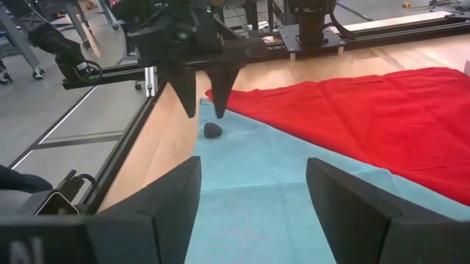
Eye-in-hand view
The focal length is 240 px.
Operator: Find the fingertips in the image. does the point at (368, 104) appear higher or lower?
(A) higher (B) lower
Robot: (A) higher
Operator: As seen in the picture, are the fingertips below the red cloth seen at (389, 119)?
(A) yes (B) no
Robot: (A) yes
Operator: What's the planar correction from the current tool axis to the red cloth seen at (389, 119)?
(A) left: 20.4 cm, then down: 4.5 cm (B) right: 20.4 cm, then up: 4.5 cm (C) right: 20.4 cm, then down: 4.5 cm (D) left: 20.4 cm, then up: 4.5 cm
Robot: (C) right: 20.4 cm, then down: 4.5 cm
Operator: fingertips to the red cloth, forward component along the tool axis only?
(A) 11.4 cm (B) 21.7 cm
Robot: (B) 21.7 cm
